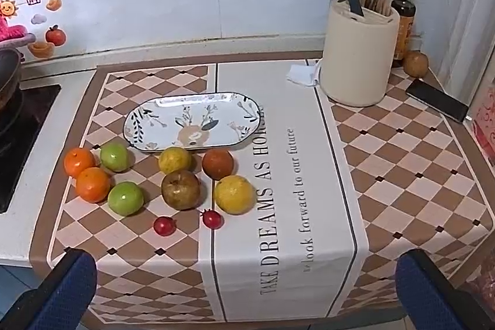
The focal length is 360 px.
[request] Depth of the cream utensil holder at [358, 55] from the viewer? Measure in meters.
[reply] Its depth is about 0.675 meters.
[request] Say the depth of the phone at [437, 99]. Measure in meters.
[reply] 0.766 meters.
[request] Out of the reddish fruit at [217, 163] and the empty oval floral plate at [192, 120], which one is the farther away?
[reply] Probably the empty oval floral plate.
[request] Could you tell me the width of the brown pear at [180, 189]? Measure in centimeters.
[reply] Just about 6.8 centimeters.
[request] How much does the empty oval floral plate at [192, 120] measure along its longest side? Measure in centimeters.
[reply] Probably 28.5 centimeters.
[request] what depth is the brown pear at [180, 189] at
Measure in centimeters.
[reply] 56.9 centimeters.
